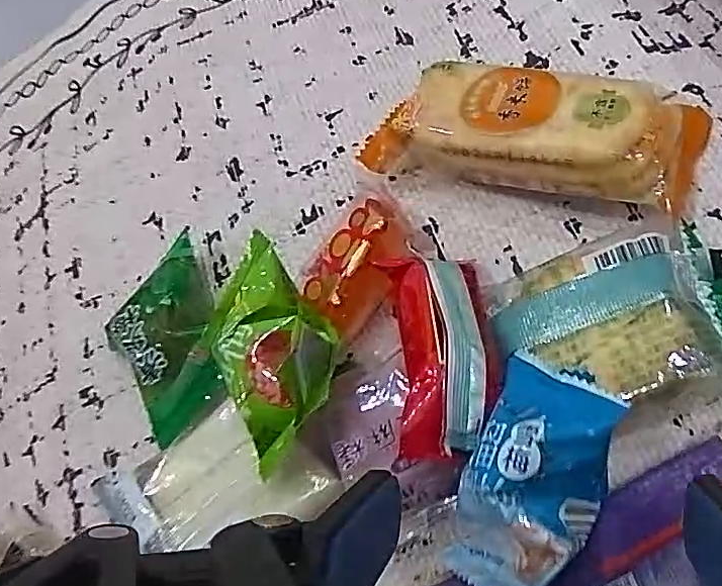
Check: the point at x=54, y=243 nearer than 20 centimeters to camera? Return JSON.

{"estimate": false}

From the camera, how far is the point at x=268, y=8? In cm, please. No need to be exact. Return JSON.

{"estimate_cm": 32}

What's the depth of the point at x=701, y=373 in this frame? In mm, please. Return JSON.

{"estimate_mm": 176}

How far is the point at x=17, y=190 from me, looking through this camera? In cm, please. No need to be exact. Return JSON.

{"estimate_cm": 35}

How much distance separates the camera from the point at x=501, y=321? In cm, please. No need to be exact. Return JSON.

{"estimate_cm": 20}

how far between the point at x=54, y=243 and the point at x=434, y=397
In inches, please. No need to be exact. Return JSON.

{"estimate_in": 8}

